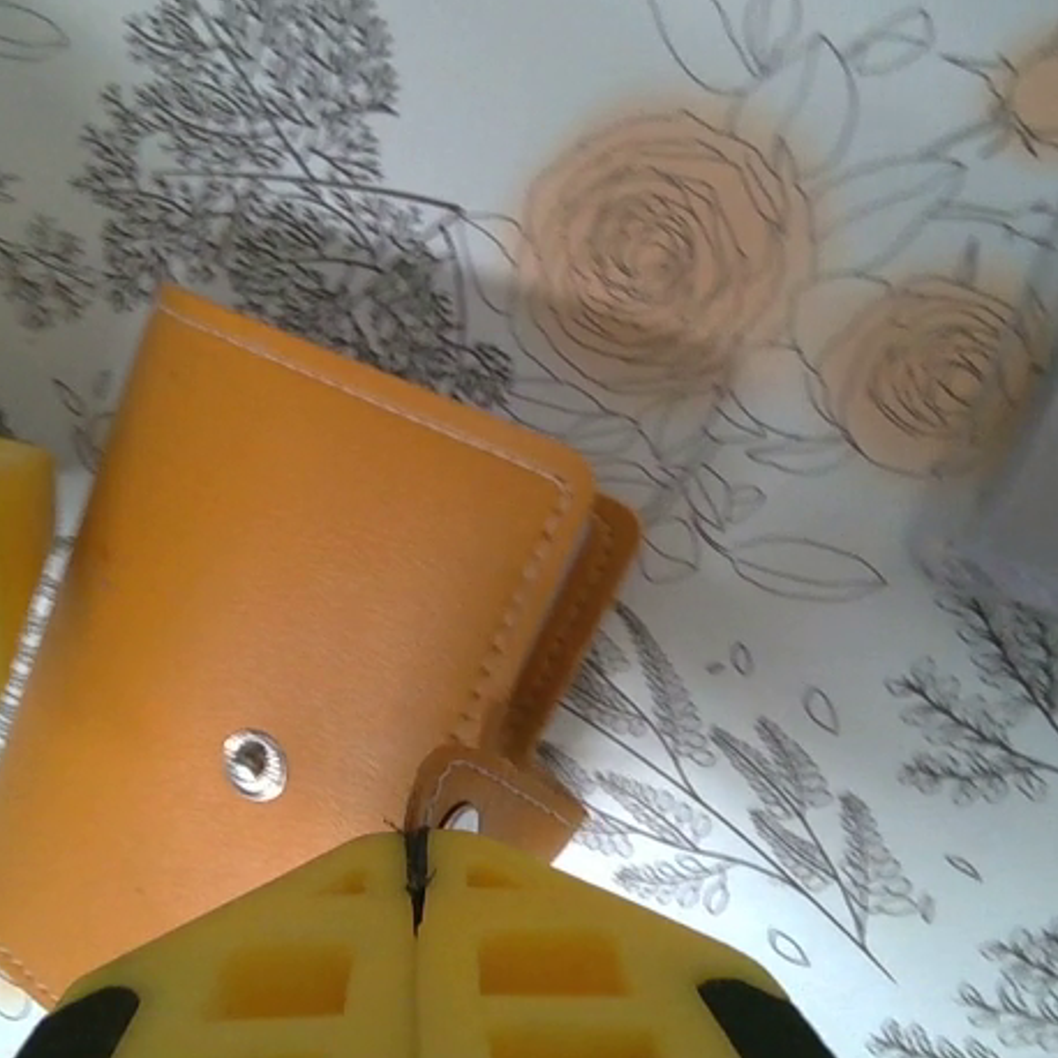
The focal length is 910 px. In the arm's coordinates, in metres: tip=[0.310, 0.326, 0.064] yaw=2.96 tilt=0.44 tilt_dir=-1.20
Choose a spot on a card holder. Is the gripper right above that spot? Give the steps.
Card holder: at (306, 652)
Where the gripper would land: (444, 822)
Offset right in the image ≈ -0.019 m
Offset up in the image ≈ 0.019 m
Image right, in the arm's axes = (cos(yaw), sin(yaw)) = (cos(2.96), sin(2.96)) = (-0.984, 0.181)
Image up, in the arm's axes = (-sin(yaw), cos(yaw)) = (-0.181, -0.984)
Move = offset right × image right + offset up × image up = -0.019 × (-0.984, 0.181) + 0.019 × (-0.181, -0.984) = (0.015, -0.022) m
New position = tip + move = (0.310, 0.326) + (0.015, -0.022) = (0.325, 0.304) m
Length of the move = √(0.015² + (-0.022)²) = 0.027 m
Lined up (within 0.02 m)? 0.027 ≥ 0.02, so no
